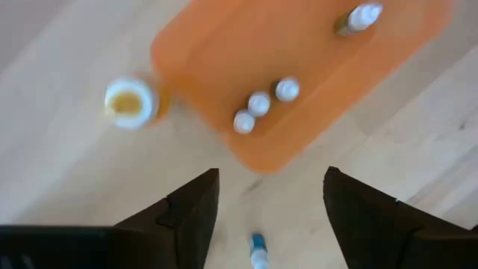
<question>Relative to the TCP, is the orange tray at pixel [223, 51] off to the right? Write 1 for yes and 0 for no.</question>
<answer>0</answer>
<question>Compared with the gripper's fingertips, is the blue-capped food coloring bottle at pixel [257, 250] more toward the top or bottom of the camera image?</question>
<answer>The blue-capped food coloring bottle at pixel [257, 250] is nearer the bottom of the camera image than the gripper's fingertips.</answer>
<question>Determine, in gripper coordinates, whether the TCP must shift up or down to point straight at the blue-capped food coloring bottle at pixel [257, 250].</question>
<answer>It's down.</answer>
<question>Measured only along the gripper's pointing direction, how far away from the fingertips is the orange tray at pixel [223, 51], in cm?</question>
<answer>Looks like 13.8 centimeters.</answer>
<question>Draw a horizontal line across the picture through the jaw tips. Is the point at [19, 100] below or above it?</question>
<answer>The point at [19, 100] appears above the jaw tips in the picture.</answer>
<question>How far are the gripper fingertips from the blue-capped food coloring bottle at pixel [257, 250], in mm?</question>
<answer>I'd put it at 165 millimeters.</answer>
